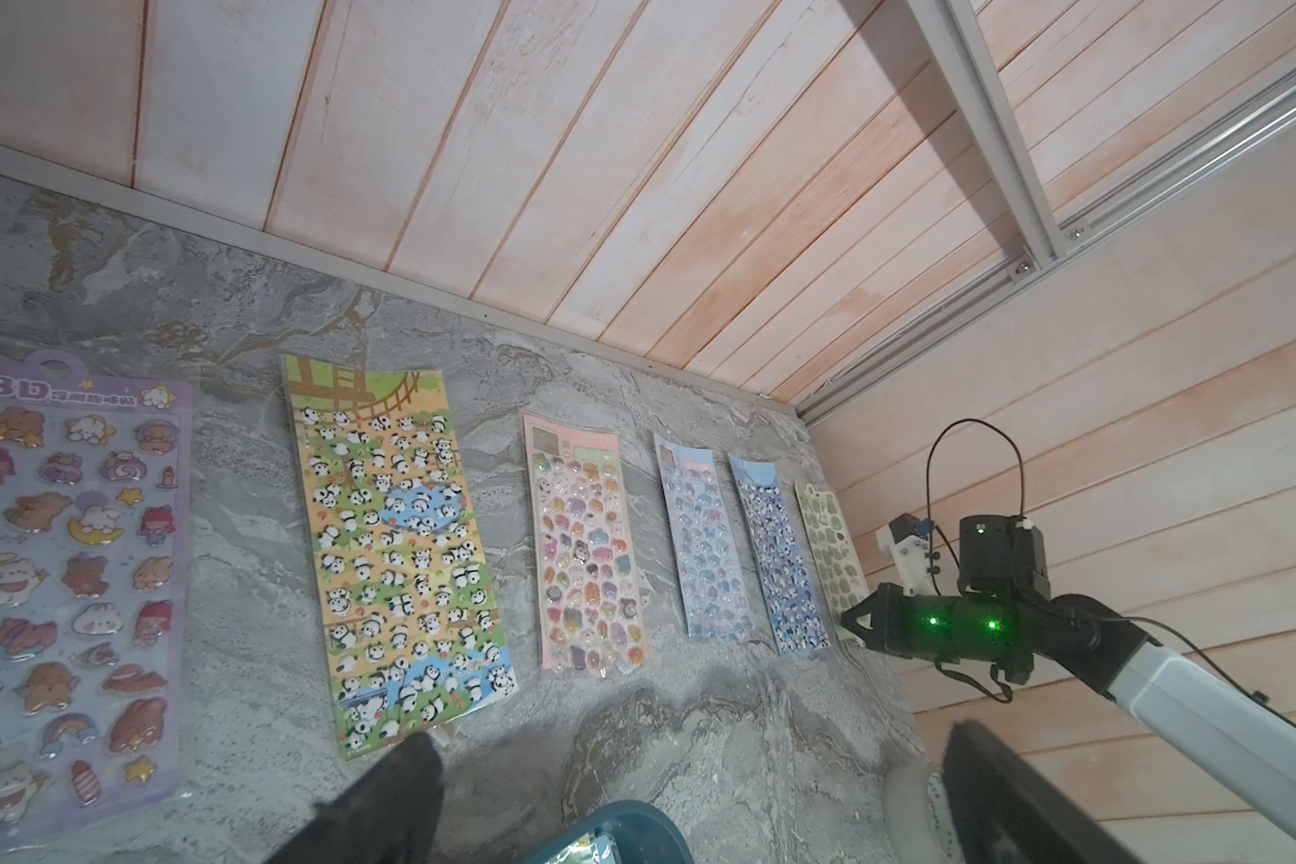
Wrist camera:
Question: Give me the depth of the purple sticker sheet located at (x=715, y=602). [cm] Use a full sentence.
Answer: The z-distance from the camera to the purple sticker sheet located at (x=715, y=602) is 48.2 cm.

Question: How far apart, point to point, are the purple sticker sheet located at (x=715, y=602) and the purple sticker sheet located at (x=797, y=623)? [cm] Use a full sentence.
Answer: The vector from the purple sticker sheet located at (x=715, y=602) to the purple sticker sheet located at (x=797, y=623) has a length of 12.7 cm.

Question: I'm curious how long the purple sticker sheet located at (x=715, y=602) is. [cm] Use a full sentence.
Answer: Along its longest axis, the purple sticker sheet located at (x=715, y=602) measures 18.3 cm.

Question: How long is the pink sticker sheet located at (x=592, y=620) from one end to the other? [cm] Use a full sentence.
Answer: Taking its longest dimension, the pink sticker sheet located at (x=592, y=620) measures about 18.7 cm.

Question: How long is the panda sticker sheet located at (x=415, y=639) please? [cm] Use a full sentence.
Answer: In real life, the panda sticker sheet located at (x=415, y=639) is about 21.2 cm long.

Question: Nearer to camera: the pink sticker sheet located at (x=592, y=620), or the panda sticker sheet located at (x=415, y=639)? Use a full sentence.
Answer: In the depth comparison of the pink sticker sheet located at (x=592, y=620) and the panda sticker sheet located at (x=415, y=639), the closer one is the panda sticker sheet.

